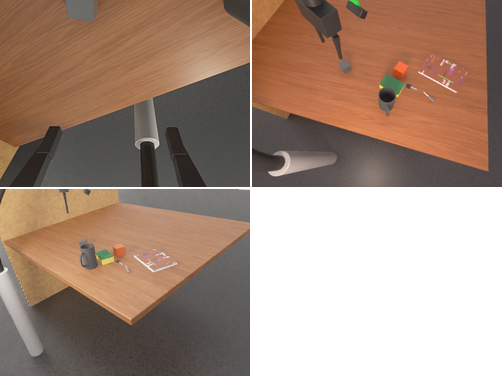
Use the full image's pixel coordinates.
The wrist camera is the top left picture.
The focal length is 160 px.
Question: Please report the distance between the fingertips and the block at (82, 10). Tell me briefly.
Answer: Straight-line range from the fingertips to the block at (82, 10): 21.7 cm.

